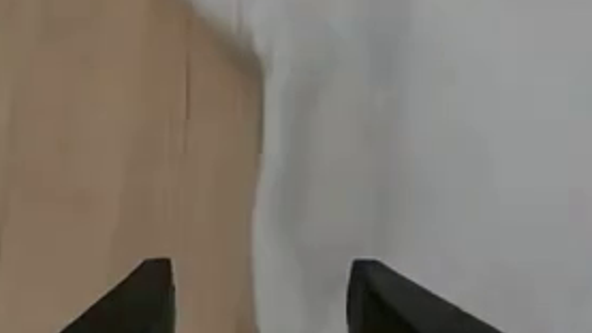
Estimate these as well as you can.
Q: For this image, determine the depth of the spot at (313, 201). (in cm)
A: About 21.1 cm
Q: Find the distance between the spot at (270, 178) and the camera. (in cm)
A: About 21.6 cm
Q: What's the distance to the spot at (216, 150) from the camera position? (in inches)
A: About 8.8 in
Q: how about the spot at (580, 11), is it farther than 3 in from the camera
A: Yes
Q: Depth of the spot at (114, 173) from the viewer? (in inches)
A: About 9.0 in
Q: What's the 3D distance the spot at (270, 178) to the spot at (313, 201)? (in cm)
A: About 1.6 cm
